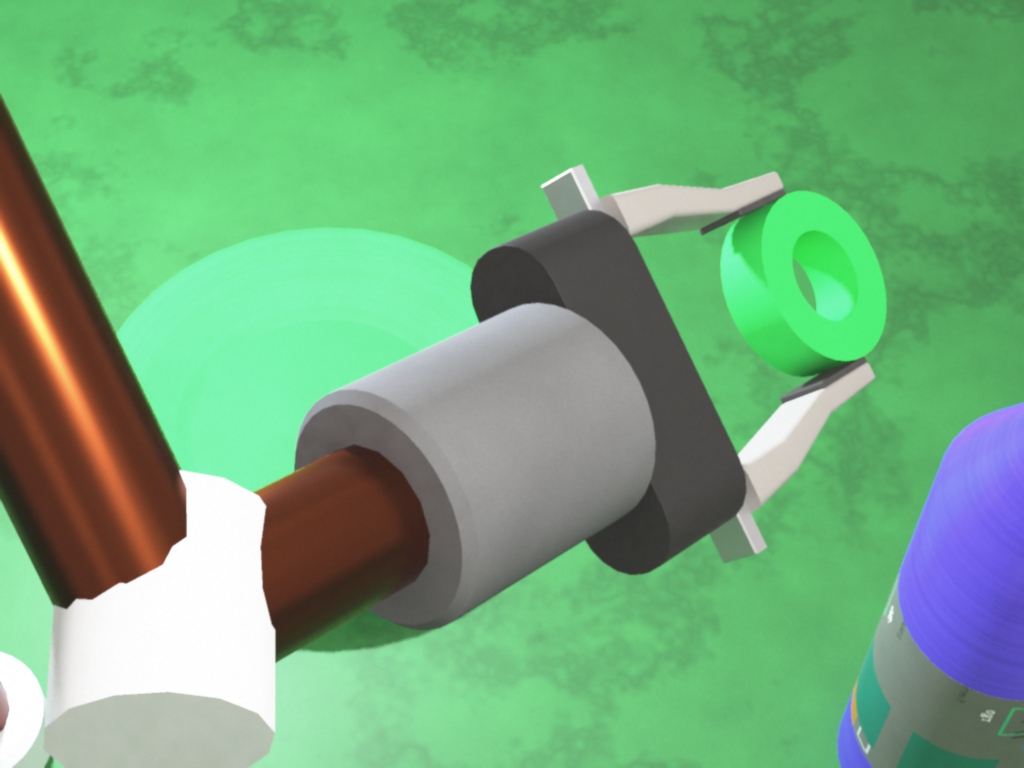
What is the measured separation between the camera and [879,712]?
30.85 inches

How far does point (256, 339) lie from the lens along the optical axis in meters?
0.991

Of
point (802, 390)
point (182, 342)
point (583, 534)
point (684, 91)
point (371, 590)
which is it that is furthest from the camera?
point (684, 91)

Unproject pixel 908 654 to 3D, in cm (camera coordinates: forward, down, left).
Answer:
(73.3, 11.0, -16.1)

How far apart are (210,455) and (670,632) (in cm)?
25.7

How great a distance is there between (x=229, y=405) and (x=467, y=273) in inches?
5.87

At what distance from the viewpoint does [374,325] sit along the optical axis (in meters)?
0.997

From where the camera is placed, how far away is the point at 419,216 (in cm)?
104.8

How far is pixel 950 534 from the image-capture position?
0.662 metres

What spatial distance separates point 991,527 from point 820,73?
1.737ft

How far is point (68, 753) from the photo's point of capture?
412mm

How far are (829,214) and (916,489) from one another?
1.200 ft

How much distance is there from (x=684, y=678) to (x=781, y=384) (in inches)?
7.33

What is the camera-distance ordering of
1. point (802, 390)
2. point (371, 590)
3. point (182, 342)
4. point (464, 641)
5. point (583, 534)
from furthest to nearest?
point (182, 342) → point (464, 641) → point (802, 390) → point (583, 534) → point (371, 590)

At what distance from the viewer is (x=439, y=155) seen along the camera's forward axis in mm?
1075

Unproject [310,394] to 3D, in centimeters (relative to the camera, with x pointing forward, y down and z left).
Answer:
(97.1, 0.6, 10.8)

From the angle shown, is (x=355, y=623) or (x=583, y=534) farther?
(x=355, y=623)

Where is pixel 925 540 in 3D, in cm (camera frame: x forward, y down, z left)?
(69.0, 6.0, -15.8)

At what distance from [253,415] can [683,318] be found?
244 millimetres

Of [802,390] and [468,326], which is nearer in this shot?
[802,390]

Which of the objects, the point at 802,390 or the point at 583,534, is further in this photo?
the point at 802,390

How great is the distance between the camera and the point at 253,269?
1003mm

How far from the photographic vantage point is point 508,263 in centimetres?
52.2
